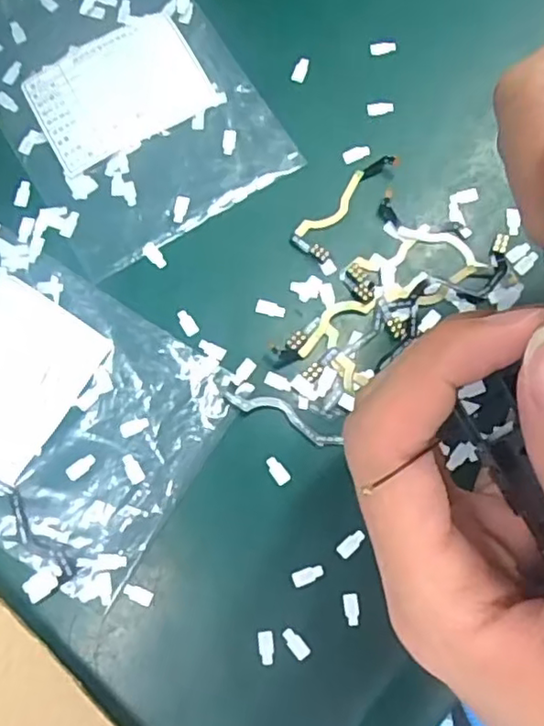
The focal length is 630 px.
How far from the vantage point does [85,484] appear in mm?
231

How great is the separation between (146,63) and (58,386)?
140mm

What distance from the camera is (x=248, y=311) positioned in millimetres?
248

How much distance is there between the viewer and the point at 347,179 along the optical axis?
0.862 feet

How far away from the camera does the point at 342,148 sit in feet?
0.872

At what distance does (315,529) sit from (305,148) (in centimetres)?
15.4

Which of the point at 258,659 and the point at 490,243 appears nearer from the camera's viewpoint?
the point at 258,659

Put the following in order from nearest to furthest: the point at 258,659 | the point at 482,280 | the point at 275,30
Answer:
1. the point at 258,659
2. the point at 482,280
3. the point at 275,30

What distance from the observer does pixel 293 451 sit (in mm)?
235

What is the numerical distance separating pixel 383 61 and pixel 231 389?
6.17 inches

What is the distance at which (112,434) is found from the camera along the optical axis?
236 millimetres

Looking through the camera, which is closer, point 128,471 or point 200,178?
point 128,471

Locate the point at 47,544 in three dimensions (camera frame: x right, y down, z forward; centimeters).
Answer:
(-8.2, 6.6, 22.5)

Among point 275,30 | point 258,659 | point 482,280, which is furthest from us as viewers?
point 275,30

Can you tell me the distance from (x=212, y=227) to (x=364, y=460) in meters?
0.147

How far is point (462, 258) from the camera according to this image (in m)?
0.252

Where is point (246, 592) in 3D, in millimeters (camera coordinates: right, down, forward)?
(-9, 83, 225)

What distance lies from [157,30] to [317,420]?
0.586 ft

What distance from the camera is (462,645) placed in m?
0.132

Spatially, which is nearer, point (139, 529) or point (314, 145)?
point (139, 529)

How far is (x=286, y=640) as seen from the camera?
220 millimetres

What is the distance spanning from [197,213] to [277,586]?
0.148 m

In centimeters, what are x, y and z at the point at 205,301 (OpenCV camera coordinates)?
(-2.6, -2.4, 24.8)
